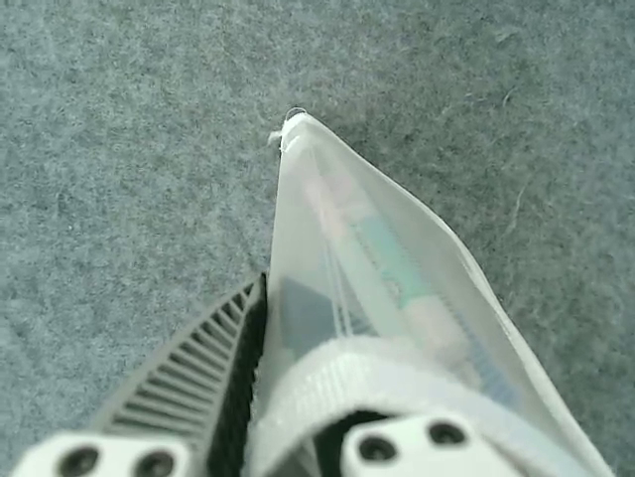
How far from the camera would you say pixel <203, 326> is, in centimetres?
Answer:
11.4
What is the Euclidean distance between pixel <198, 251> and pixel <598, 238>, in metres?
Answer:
0.258
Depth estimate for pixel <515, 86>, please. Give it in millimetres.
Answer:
279
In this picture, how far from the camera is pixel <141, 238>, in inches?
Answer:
10.1
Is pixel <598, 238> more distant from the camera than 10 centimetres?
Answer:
Yep.
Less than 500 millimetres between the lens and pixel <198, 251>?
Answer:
Yep.
